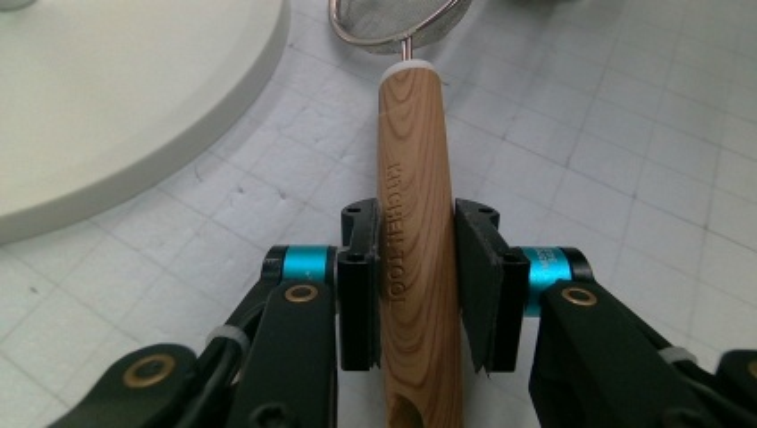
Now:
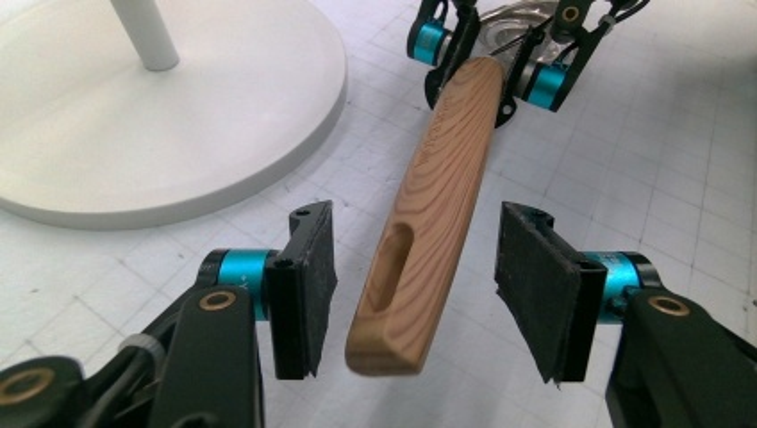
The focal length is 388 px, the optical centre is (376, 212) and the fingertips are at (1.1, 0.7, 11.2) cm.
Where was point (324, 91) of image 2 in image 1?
[250, 30]
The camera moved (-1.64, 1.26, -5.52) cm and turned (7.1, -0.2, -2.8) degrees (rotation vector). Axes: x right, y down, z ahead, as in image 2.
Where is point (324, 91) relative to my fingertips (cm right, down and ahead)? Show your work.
Same point in image 1: (250, 30)
Lens distortion: small
Without the rotation = (250, 30) rotated by (-7.1, 0.2, 2.8) degrees = (265, 80)
Shift in x = 265 − 324 = -59 px
Pixels from centre = 265 − 376 = -111 px
Depth = (focal length × move right − pixels from centre × move ahead) / shift = (388 × (-1.64) − (-111) × (-5.52)) / (-59) = (-636.32 − 612.72) / (-59) = -1249.04 / (-59) = 21.2 cm
Right of the camera = (x − centre x) × depth / focal length = (324 − 376) × 21.2 / 388 = -2.8 cm
Down from the camera = (y − centre y) × depth / focal length = (91 − 212) × 21.2 / 388 = -6.6 cm
From the fingertips = (right, down, depth) − fingertips = (-2.8, -6.6, 21.2) − (1.1, 0.7, 11.2) = (-3.9, -7.3, 10.0) cm
Would closing now pinch that exact spot? no
